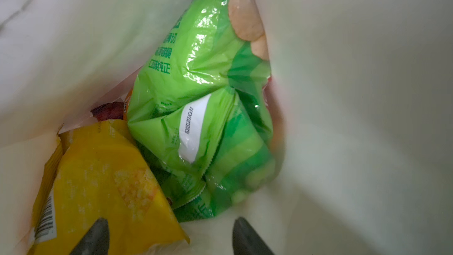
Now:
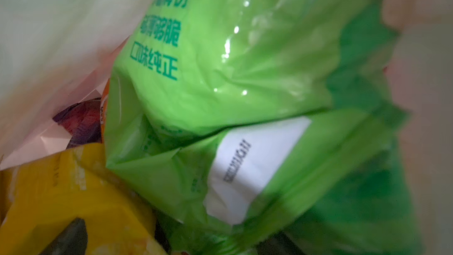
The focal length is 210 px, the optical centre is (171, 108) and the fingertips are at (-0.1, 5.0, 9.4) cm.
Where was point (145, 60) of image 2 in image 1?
[155, 66]
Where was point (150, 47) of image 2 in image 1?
[158, 60]
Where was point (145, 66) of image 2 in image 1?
[155, 69]
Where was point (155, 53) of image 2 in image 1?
[160, 63]
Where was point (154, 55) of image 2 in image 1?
[160, 63]
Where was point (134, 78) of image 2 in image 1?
[150, 76]
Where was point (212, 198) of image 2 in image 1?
[181, 146]
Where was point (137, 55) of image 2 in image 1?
[152, 65]
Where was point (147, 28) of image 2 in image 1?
[158, 52]
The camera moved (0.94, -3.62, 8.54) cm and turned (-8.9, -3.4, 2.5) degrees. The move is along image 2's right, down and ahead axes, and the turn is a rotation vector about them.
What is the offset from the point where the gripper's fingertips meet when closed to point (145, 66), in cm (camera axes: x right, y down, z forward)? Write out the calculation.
In image 1: (155, 69)
Lens distortion: small, but non-square pixels can throw off triangulation
Depth ≈ 7.8 cm
Right of the camera ≈ -1.0 cm
Down from the camera ≈ -1.4 cm
From the fingertips = (right, down, depth) − fingertips = (-1.0, -1.4, 7.8) − (-0.1, 5.0, 9.4) = (-0.9, -6.4, -1.6) cm
Would closing now pinch that exact spot? no
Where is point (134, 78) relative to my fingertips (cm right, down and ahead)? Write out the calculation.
In image 1: (150, 76)
Lens distortion: small, but non-square pixels can throw off triangulation
Depth ≈ 8.2 cm
Right of the camera = (x − centre x) × depth / focal length = (134 − 171) × 8.2 / 210 = -1.4 cm
Down from the camera = (y − centre y) × depth / focal length = (78 − 108) × 8.2 / 210 = -1.2 cm
From the fingertips = (right, down, depth) − fingertips = (-1.4, -1.2, 8.2) − (-0.1, 5.0, 9.4) = (-1.3, -6.2, -1.2) cm
Would closing now pinch that exact spot? no
